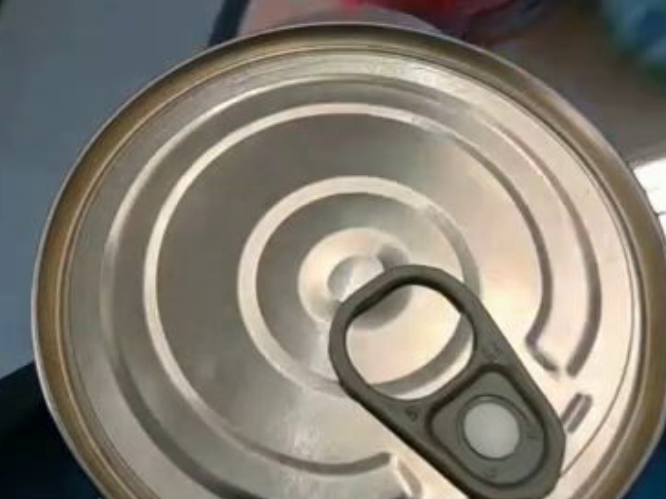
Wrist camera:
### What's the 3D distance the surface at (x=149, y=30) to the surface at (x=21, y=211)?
The real-world distance between the surface at (x=149, y=30) and the surface at (x=21, y=211) is approximately 0.54 m.

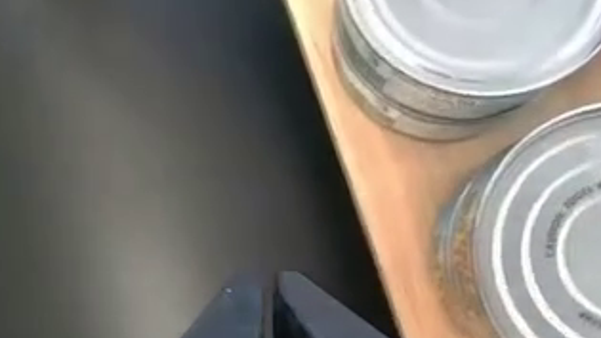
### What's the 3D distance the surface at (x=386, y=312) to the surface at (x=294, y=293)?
The real-world distance between the surface at (x=386, y=312) and the surface at (x=294, y=293) is approximately 0.31 m.

